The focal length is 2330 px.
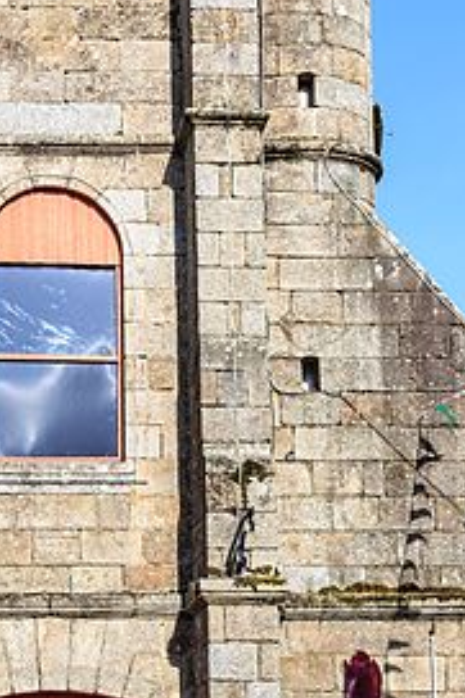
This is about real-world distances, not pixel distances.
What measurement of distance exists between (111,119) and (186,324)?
68.1 inches

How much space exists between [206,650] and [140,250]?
10.4ft

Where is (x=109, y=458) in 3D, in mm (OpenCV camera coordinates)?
(-926, 819, 17542)

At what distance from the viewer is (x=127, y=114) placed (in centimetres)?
1807

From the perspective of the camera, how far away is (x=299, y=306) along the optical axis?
18.1 metres

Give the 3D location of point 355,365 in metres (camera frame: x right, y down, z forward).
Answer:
(0.95, 0.13, 18.00)

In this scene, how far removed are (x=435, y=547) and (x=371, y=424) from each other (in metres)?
1.05

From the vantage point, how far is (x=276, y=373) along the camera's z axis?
1794 centimetres

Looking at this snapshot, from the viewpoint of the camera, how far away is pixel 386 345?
1804 cm

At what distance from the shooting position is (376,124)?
19.6 m

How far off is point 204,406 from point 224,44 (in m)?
2.86

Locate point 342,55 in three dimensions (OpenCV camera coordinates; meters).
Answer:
(0.91, -2.42, 19.16)

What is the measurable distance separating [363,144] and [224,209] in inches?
75.6

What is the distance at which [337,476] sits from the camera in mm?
17783

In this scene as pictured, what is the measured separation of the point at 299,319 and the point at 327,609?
2.27m

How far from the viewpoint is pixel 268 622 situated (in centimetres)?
1686

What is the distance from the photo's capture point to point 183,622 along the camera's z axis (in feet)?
56.6

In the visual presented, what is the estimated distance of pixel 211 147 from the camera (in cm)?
1776
